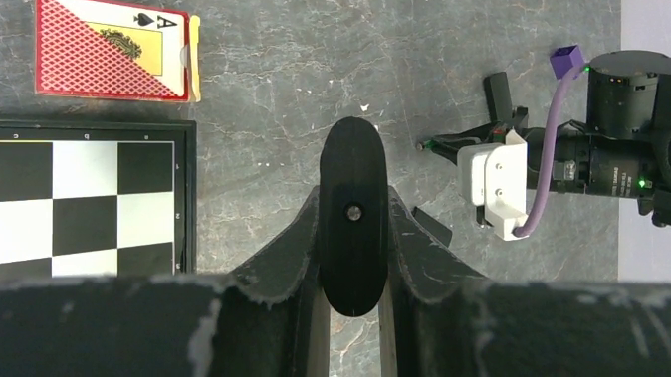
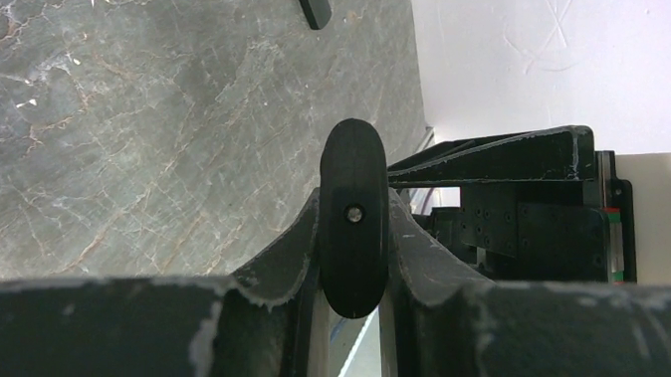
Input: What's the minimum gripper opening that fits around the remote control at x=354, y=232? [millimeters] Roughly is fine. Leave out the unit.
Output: 15
